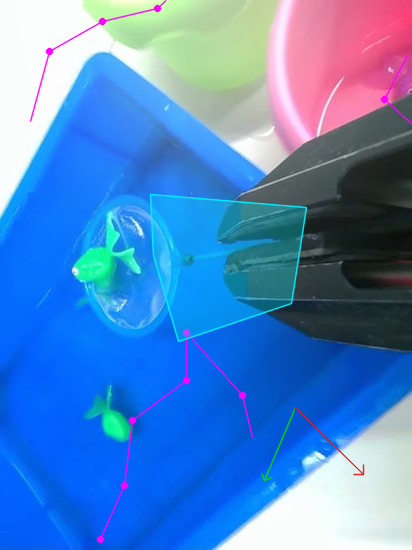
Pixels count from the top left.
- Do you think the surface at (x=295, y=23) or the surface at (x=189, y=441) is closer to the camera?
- The surface at (x=295, y=23).
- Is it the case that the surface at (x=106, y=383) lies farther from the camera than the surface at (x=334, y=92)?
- Yes.
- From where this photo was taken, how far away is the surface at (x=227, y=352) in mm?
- 198 millimeters.
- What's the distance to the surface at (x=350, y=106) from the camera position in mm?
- 165 millimeters.
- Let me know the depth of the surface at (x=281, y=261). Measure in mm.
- 67 millimeters.
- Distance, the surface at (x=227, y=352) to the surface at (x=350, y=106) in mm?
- 146 millimeters.
